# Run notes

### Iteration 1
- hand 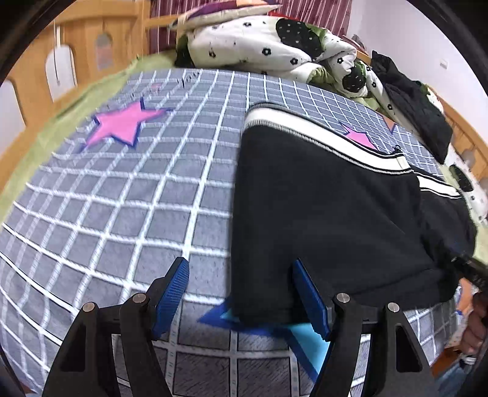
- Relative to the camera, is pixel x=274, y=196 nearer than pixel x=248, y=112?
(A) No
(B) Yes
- B
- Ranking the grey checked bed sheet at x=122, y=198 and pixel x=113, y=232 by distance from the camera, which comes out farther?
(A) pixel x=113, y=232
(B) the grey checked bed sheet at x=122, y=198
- B
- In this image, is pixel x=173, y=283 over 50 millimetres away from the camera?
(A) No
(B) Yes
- B
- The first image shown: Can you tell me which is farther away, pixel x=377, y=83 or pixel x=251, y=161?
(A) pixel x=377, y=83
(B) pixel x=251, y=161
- A

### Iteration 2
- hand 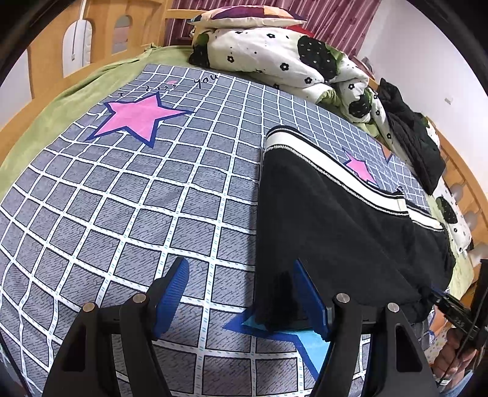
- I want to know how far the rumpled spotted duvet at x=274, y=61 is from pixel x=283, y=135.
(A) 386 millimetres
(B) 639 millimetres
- A
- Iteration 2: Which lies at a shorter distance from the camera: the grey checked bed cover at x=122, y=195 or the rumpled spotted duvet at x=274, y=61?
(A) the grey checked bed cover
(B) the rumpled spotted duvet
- A

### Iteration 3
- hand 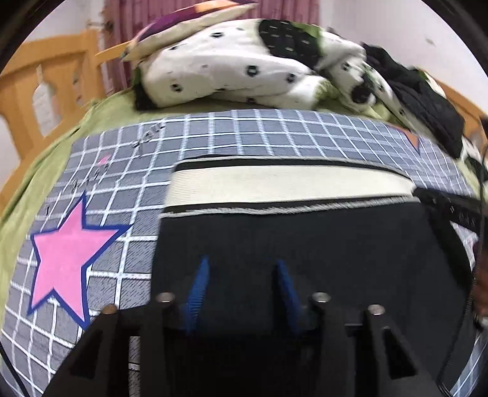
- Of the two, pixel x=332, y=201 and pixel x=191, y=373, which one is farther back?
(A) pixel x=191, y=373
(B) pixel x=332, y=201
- B
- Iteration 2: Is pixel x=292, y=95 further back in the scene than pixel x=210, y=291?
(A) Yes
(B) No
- A
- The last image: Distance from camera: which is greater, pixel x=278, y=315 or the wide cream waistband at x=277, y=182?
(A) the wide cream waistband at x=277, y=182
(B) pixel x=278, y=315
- A
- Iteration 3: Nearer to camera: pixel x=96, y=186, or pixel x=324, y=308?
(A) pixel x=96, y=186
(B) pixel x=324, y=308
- B
